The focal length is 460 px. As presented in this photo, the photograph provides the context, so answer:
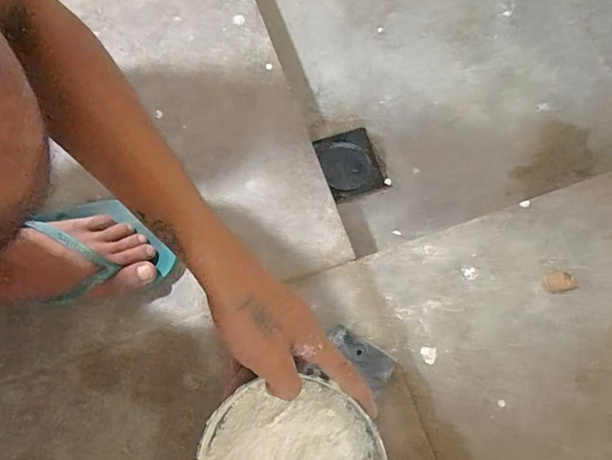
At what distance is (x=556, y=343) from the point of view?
20.23 inches

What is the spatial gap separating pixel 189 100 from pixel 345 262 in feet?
0.95

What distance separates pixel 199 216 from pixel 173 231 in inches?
0.78

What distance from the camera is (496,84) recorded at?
0.72 m

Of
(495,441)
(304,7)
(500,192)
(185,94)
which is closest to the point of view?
(495,441)

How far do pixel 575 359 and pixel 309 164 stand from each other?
37.4cm

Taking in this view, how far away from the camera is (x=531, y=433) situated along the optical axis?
1.602 ft

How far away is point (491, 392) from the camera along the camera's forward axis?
500 mm

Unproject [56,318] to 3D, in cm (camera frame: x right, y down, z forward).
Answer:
(-27.6, 9.8, 51.1)

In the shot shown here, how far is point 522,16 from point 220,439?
77.7cm

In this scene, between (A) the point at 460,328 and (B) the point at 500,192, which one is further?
(B) the point at 500,192

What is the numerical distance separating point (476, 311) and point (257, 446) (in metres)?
0.30

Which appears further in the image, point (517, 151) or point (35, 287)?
point (517, 151)

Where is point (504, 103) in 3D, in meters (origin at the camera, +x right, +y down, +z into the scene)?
(0.307, -0.195, 0.714)

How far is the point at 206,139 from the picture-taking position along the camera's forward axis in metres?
0.58

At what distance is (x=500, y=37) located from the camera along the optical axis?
2.470 feet

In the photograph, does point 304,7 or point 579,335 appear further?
point 304,7

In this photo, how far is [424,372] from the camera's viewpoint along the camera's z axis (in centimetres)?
50.9

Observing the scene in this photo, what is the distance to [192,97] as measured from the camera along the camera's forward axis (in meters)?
0.60

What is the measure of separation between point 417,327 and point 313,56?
455mm

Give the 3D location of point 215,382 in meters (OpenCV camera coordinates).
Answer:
(-0.097, 0.164, 0.498)

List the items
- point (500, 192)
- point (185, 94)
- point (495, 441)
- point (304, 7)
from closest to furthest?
point (495, 441) < point (185, 94) < point (500, 192) < point (304, 7)

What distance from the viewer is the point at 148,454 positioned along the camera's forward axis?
481mm
